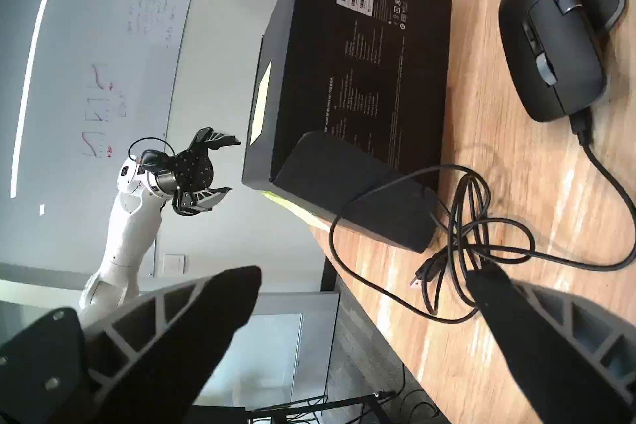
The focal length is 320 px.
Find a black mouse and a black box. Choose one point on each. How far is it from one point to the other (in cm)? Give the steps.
Black mouse: at (563, 1), depth ≈ 15.4 cm
Black box: at (352, 60), depth ≈ 25.9 cm
Gap in the image plane ≈ 11.6 cm
Depth gap = 25.9 - 15.4 = 10.5 cm
Straight-line distance = √(gap in the image plane² + depth gap²) = √(11.6² + 10.5²) = 15.6 cm
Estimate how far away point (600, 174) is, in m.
0.17
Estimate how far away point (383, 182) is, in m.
0.25
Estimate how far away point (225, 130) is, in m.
1.95
